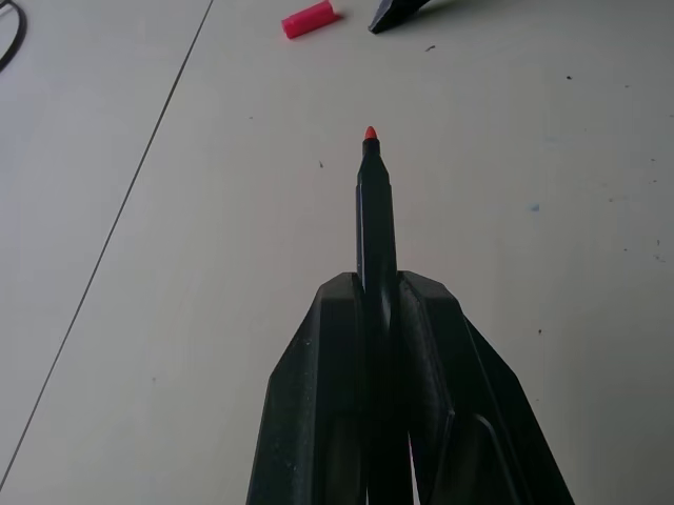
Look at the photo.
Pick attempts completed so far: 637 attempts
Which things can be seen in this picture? A marker, a pinkish-red cap, black gripper jaws, a white surface and partly visible dark objects
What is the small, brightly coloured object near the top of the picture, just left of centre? It is a pinkish-red cylinder that looks like a pen cap.
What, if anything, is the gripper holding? It is holding a dark-bodied marker with a red tip.
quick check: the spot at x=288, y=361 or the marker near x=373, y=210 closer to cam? The spot at x=288, y=361
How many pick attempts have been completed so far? 637 attempts
